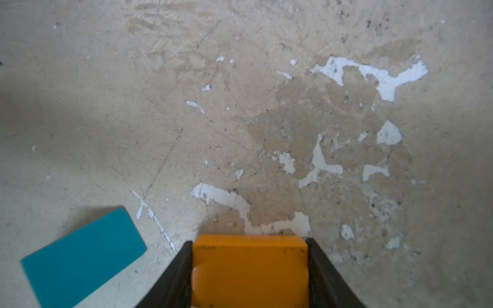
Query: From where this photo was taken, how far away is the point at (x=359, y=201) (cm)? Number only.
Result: 10.1
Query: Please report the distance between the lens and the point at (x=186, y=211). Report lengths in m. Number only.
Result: 0.104
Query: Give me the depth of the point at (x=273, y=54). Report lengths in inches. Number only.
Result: 4.3
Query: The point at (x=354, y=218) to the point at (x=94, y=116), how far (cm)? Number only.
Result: 16.9
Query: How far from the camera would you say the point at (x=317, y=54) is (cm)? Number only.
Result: 11.0
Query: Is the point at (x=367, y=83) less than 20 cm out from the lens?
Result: Yes
